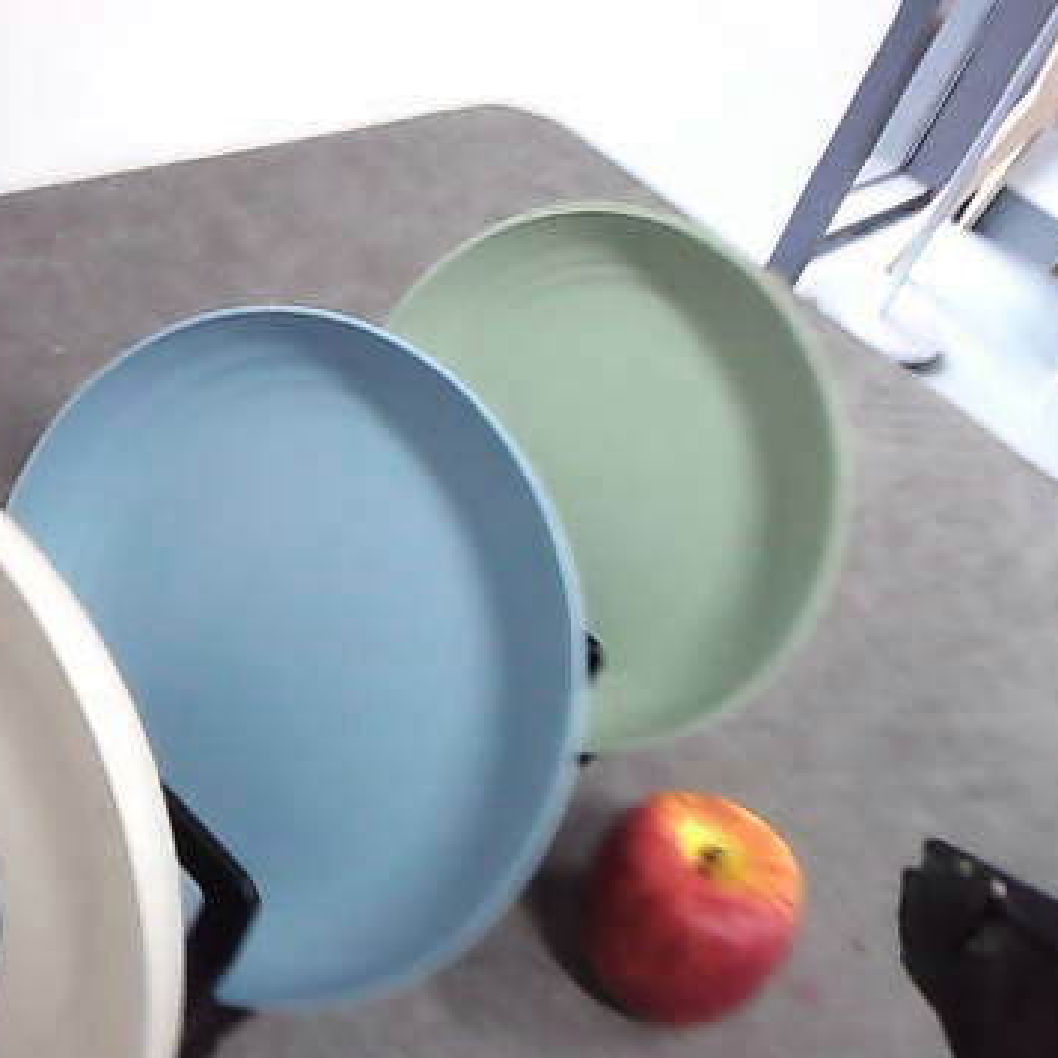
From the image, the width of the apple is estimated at 0.068 meters.
